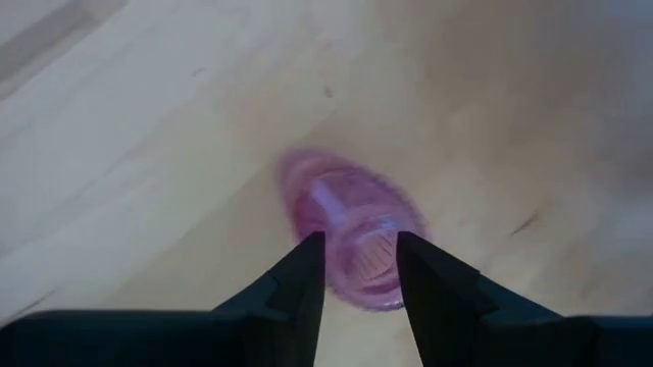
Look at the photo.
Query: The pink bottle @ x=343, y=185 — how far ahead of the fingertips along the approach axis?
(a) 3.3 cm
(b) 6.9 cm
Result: b
